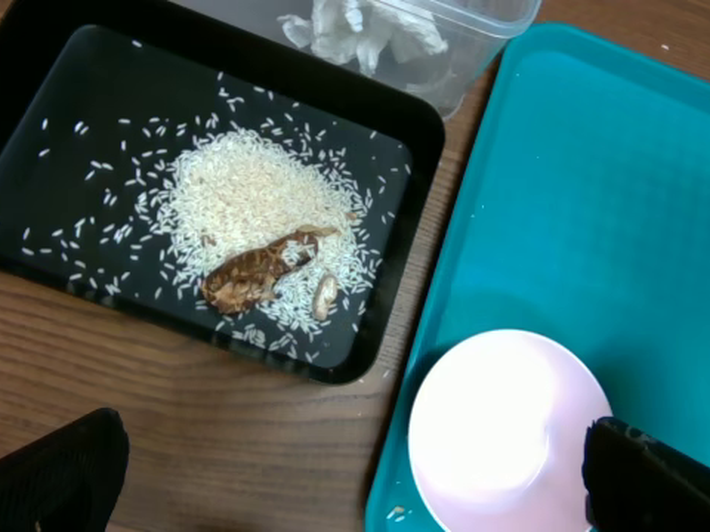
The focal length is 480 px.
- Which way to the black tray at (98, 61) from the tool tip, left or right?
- left
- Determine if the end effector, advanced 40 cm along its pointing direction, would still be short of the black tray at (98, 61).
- nope
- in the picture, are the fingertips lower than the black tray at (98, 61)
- yep
